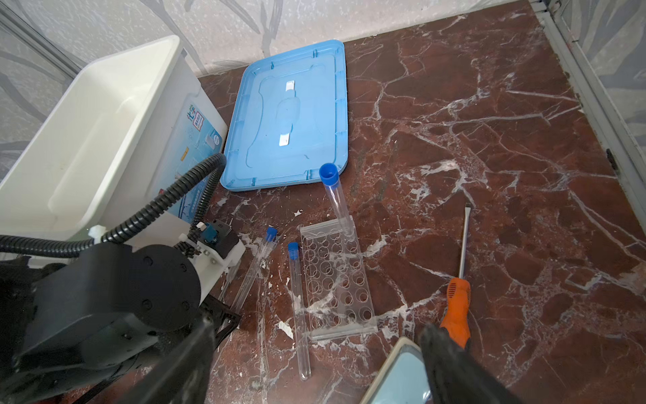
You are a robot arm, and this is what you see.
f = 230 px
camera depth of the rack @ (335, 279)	312 mm
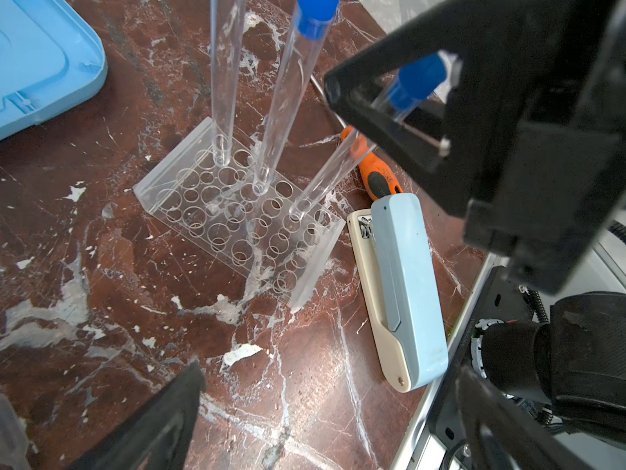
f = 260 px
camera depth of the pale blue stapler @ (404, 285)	201 mm
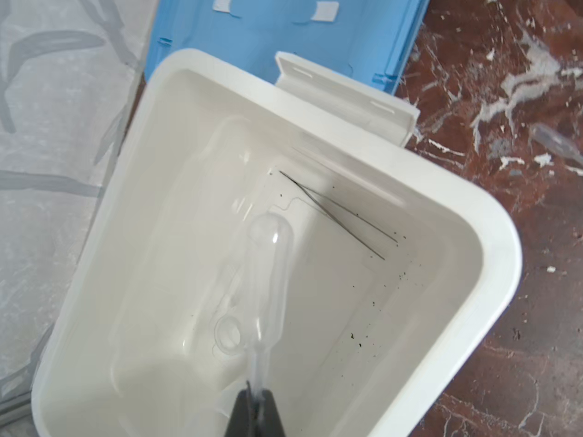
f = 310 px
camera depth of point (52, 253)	469 mm
